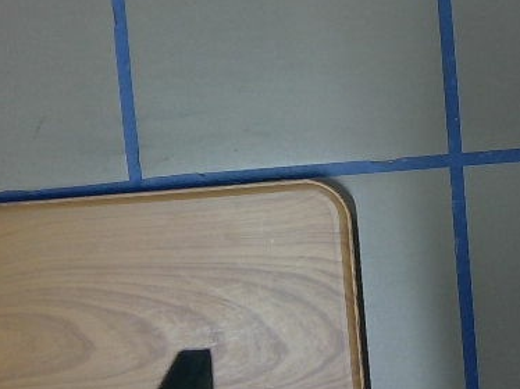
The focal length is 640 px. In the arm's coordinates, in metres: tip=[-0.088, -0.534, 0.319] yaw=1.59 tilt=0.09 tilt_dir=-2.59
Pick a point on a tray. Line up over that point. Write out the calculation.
Tray: pixel (81, 295)
Going straight down, the gripper lands at: (392, 195)
Gap right in the image: about -0.239 m
Gap up in the image: about -0.075 m
Image right, in the arm's axes = (cos(yaw), sin(yaw)) = (cos(1.59), sin(1.59)) = (-0.019, 1.000)
Image up, in the arm's axes = (-sin(yaw), cos(yaw)) = (-1.000, -0.019)
Move = gap right * image right + gap up * image up = -0.239 * (-0.019, 1.000) + (-0.075) * (-1.000, -0.019) = (0.080, -0.238) m
Target = tip + move = (-0.088, -0.534) + (0.080, -0.238) = (-0.008, -0.772) m
Length of the move = sqrt(0.080^2 + (-0.238)^2) = 0.251 m
Lined up before moving (within 0.02 m)? 0.251 >= 0.02, so no
